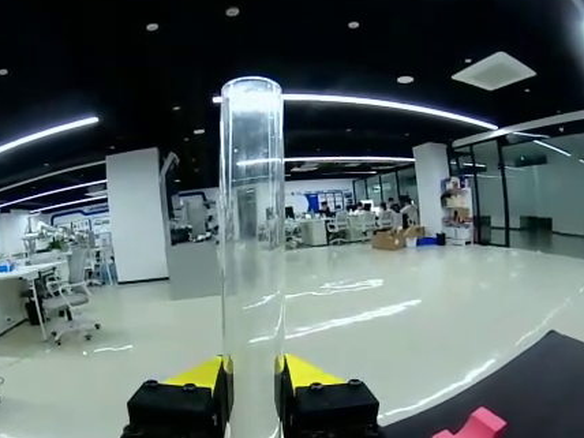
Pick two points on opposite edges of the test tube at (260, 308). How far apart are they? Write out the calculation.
Physical size ≈ 2.0 cm
Endpoints: (223, 308), (283, 308)
Size in pixels = 283 - 223 = 60 px
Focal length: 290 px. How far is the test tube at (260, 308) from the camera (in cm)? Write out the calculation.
Distance = focal length * physical size / size in pixels = 290 * 2.0 / 60 = 9.7 cm
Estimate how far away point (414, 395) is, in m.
1.38
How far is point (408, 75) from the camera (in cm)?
301.1
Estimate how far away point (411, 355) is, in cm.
181.8
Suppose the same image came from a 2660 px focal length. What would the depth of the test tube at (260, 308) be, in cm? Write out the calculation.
Distance = focal length * physical size / size in pixels = 2660 * 2.0 / 60 = 88.7 cm
